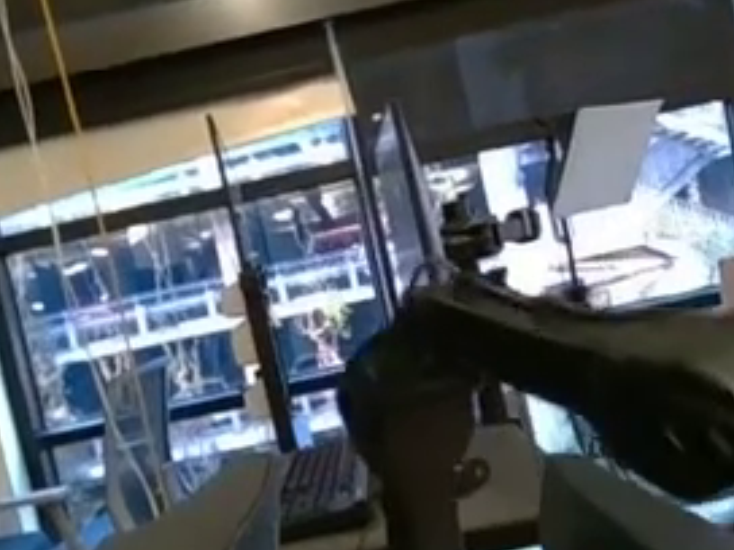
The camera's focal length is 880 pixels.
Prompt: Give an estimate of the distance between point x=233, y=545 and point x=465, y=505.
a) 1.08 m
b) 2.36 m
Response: a)

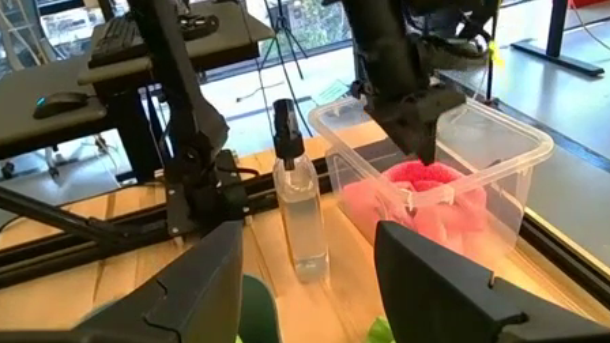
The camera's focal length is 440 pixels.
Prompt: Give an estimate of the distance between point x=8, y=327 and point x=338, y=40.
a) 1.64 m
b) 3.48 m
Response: b)

